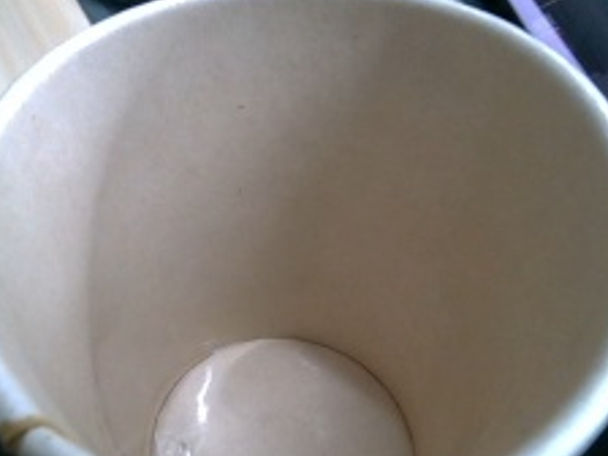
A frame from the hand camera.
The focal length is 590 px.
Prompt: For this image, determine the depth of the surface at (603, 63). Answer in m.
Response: Around 1.77 meters.

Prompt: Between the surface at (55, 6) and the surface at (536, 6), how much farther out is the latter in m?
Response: Something like 1.31 meters.

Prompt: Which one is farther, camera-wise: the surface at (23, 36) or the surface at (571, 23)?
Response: The surface at (571, 23) is farther.

